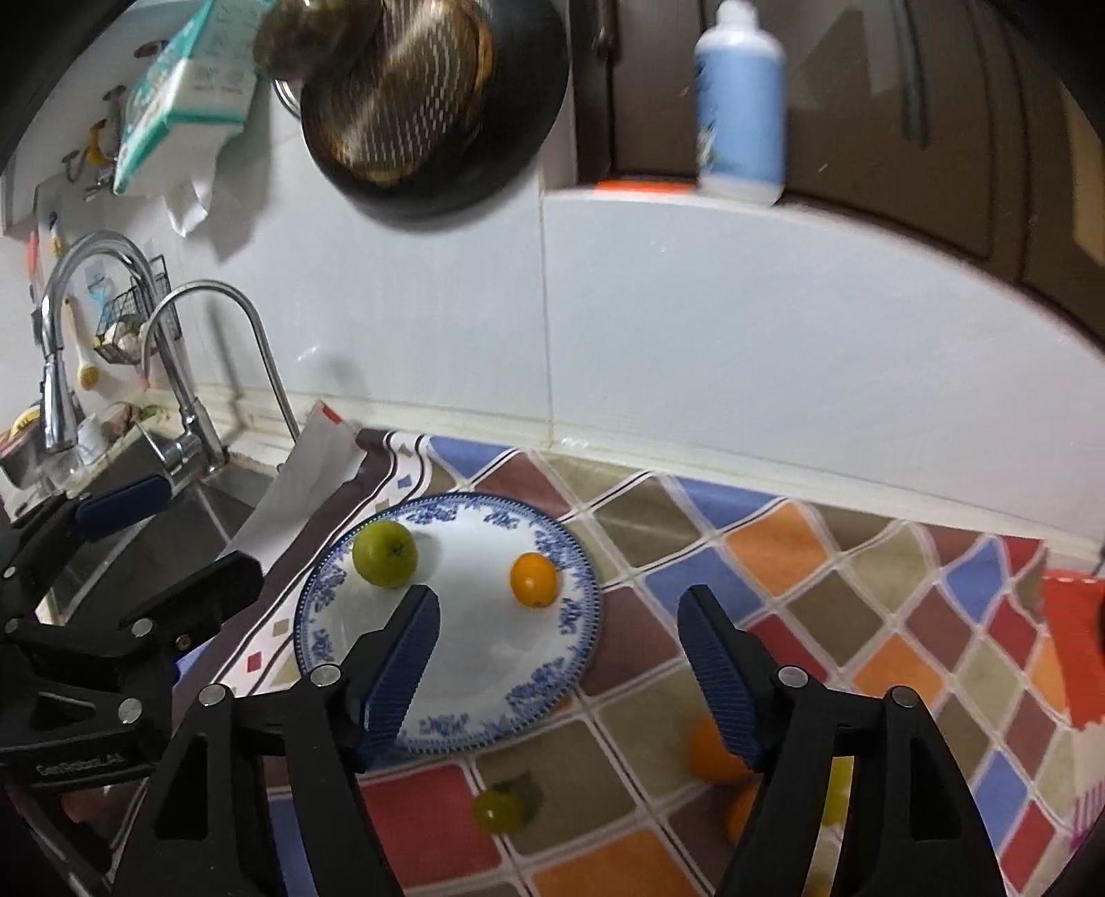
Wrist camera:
How far is the small orange @ (535, 586) to the blue-rimmed white plate @ (504, 662)?

0.05 m

How broad is the small orange @ (535, 586)?

0.03 m

Could you estimate how far the tap @ (193, 412) is from the camera?

0.41 m

